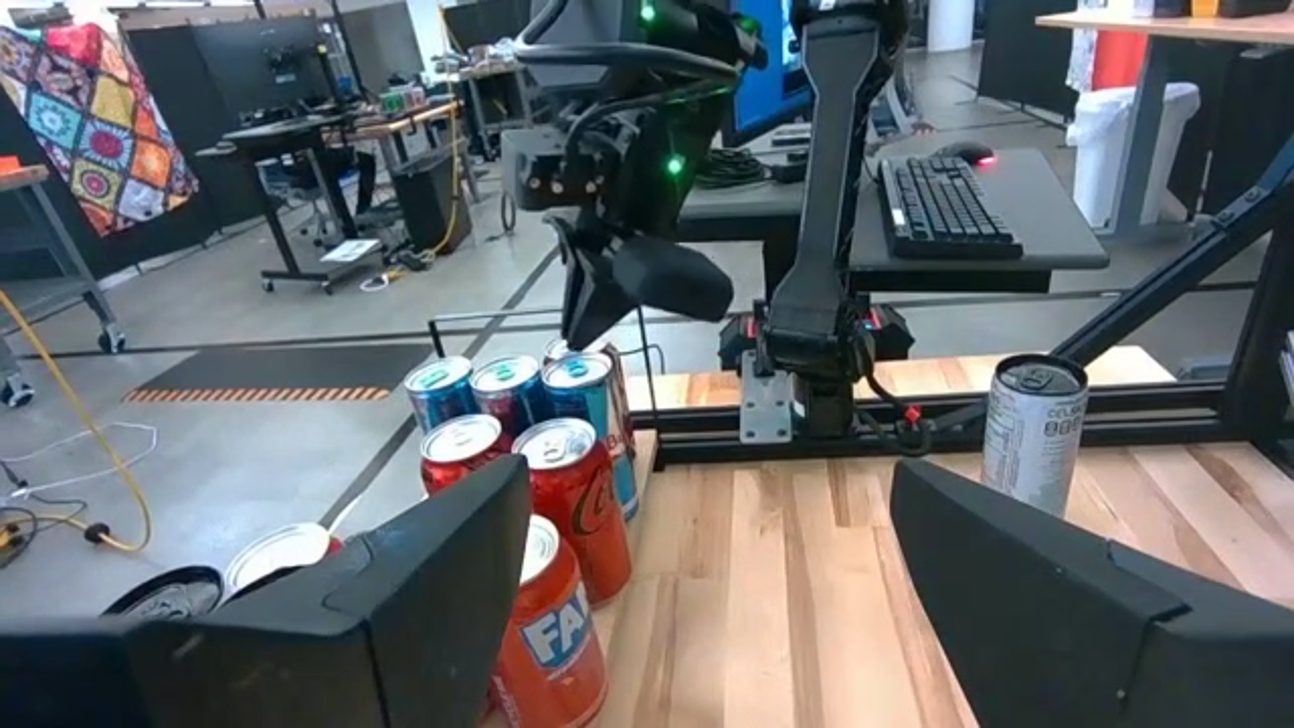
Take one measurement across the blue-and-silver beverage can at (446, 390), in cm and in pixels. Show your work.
Actual span: about 4.3 cm
Endpoints: (412, 403), (467, 383)
Span in the image = sqrt((467 - 412)^2 + (403 - 383)^2) = 59 px
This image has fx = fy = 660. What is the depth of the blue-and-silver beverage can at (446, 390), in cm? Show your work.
Depth = focal length * actual span / span in the image = 660 * 4.3 / 59 = 48.1 cm
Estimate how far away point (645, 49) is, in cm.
29.1
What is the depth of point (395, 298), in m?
3.740
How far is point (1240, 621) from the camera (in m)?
0.057
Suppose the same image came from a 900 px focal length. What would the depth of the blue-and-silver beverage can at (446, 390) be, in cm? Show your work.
Depth = focal length * actual span / span in the image = 900 * 4.3 / 59 = 65.6 cm
